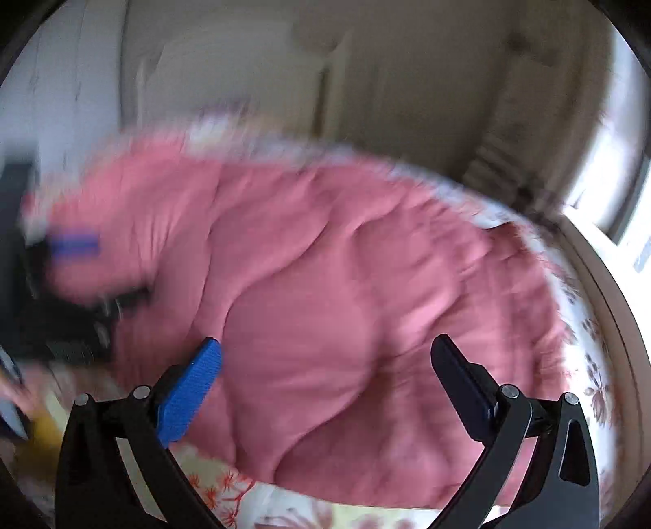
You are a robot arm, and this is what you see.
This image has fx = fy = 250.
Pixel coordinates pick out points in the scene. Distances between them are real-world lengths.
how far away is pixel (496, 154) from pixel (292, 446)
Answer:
94.4 cm
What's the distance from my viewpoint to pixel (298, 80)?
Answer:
91.5 cm
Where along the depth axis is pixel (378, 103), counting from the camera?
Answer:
92.1 cm
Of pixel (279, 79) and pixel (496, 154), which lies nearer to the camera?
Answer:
Pixel (496, 154)
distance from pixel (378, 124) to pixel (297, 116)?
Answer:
38.4 cm
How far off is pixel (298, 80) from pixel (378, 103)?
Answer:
38.7 cm
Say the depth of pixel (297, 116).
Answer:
103.7 cm
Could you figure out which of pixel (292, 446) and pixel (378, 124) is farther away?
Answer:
Pixel (378, 124)
